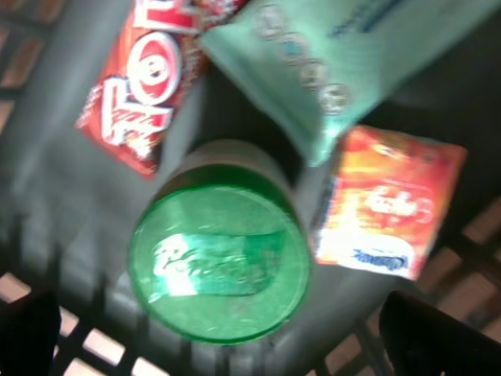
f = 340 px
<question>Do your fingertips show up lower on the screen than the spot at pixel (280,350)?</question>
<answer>No.</answer>
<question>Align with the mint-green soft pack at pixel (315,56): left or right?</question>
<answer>Right.</answer>
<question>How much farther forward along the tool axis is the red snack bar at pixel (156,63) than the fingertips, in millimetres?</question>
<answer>100 mm.</answer>
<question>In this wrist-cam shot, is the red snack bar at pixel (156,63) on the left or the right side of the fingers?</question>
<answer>Left.</answer>
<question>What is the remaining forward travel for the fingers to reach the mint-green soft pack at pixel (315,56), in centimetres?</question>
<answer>9.4 cm.</answer>
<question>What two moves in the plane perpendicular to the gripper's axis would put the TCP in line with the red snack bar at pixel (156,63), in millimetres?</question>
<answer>29 mm left, then 55 mm up.</answer>
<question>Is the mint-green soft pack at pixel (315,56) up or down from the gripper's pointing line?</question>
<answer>Up.</answer>
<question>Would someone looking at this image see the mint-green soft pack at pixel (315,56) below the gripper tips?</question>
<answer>No.</answer>
